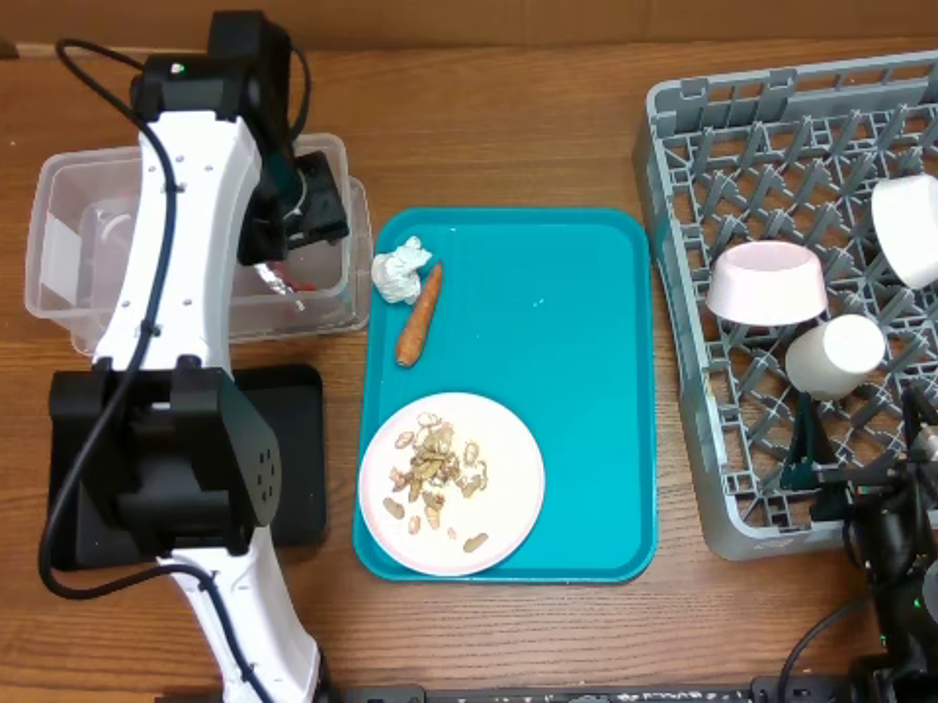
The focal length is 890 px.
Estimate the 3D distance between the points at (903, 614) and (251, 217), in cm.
57.4
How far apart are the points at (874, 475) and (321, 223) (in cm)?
48.4
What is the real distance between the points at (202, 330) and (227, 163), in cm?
11.6
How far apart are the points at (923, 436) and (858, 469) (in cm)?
10.7
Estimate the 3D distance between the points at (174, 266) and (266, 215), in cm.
20.5
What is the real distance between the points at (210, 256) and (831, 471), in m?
0.471
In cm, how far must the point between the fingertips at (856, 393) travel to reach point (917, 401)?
4.9
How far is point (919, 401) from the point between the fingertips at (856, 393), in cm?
5.0
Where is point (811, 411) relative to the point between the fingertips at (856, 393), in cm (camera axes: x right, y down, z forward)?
-4.7, 1.3, -2.8
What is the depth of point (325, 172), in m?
0.751
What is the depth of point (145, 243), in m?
0.516
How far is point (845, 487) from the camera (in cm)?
67.9
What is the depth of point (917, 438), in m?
0.755
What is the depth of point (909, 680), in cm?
65.2
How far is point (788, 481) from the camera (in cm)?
72.8
